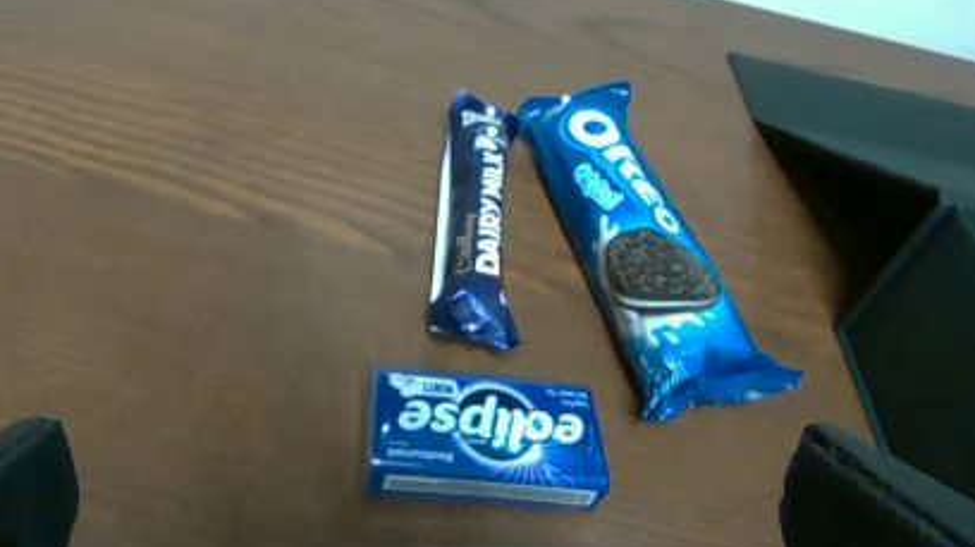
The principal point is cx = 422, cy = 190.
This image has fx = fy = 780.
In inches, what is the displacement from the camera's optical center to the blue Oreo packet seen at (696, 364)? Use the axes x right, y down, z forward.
(3.7, 2.4, 10.6)
